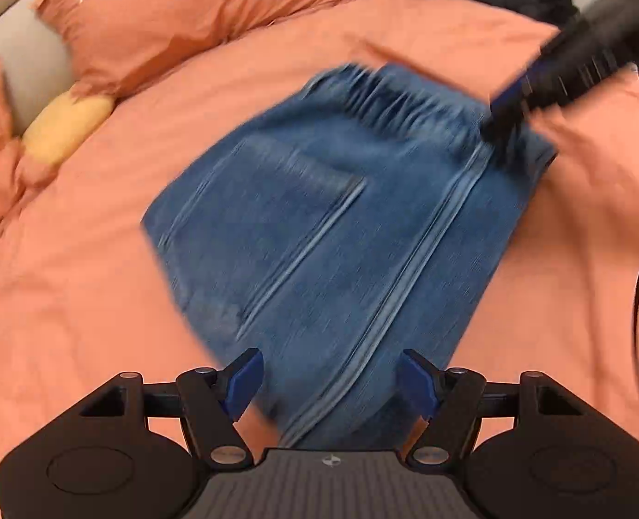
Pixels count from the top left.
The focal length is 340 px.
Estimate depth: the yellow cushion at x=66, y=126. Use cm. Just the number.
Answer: 49.8
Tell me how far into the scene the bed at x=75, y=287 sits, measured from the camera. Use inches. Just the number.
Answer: 12.0
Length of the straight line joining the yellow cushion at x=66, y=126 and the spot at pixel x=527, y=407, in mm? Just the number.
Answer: 759
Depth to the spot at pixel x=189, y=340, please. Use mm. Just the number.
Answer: 248
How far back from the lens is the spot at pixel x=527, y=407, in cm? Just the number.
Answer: 6.6
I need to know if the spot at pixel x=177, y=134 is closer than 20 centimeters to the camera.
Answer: No.
